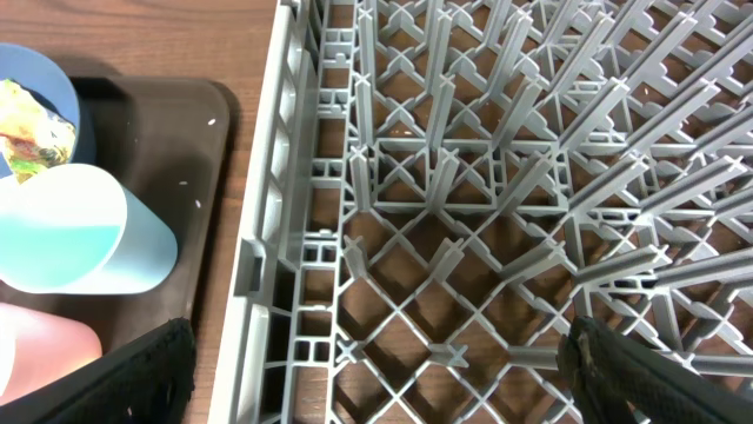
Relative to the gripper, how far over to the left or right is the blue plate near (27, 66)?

left: 11 inches

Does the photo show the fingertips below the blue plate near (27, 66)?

yes

